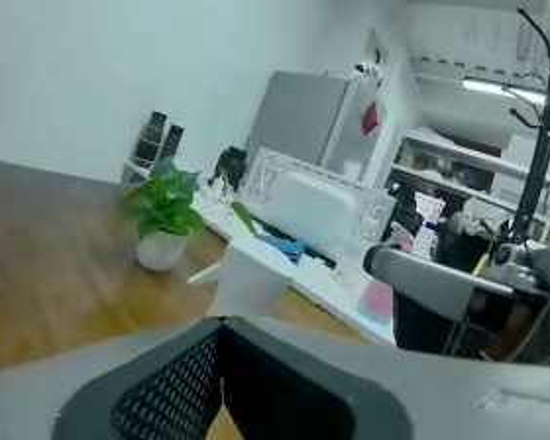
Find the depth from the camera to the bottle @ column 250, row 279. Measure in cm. Looking through the camera, the bottle @ column 250, row 279 is about 23.2 centimeters away.
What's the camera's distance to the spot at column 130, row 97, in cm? The distance between the lens and the spot at column 130, row 97 is 101.4 centimeters.
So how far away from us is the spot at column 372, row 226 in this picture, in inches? The distance from the camera to the spot at column 372, row 226 is 29.8 inches.
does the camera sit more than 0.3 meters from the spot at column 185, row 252 yes
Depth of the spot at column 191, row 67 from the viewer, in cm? The estimated depth of the spot at column 191, row 67 from the camera is 115.8 centimeters.
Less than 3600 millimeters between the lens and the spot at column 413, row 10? yes
